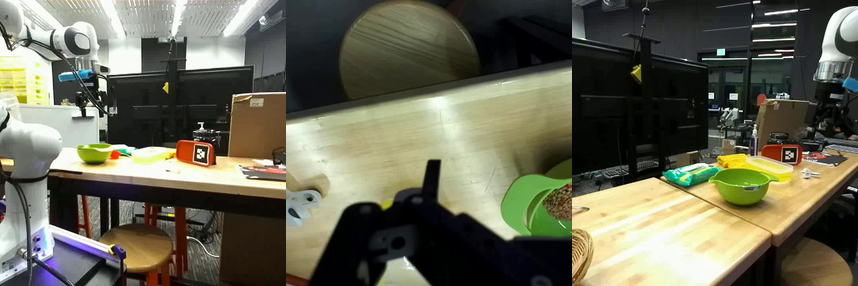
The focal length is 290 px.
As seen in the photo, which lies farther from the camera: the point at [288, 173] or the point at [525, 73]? point at [288, 173]
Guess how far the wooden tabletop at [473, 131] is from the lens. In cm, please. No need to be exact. 40
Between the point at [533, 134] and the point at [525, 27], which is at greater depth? point at [525, 27]
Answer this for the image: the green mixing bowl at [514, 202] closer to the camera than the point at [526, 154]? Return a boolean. True
